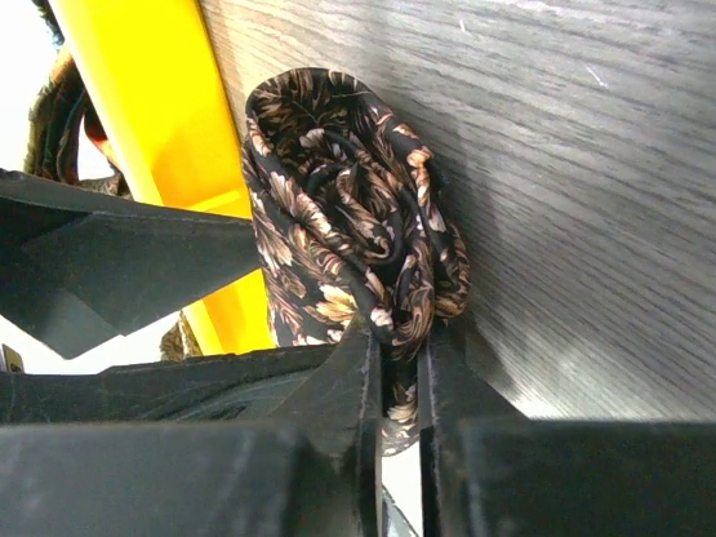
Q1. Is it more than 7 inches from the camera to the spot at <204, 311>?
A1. yes

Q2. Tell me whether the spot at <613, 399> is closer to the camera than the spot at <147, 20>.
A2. yes

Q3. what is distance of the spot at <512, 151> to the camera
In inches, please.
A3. Close to 4.3 inches.

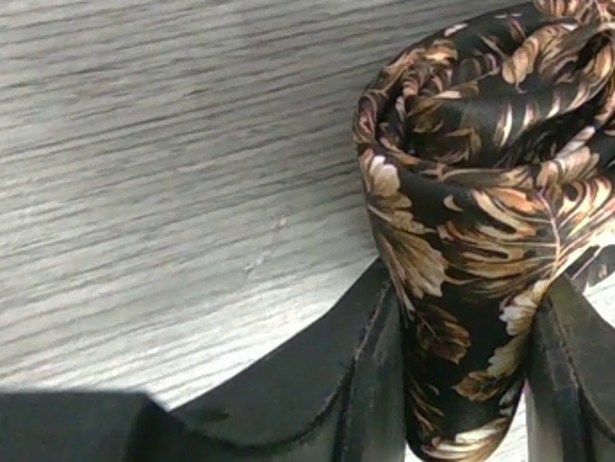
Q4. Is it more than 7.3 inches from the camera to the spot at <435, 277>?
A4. no

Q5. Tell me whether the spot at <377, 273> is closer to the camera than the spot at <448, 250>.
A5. no

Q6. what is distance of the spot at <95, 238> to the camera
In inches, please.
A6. Close to 5.5 inches.

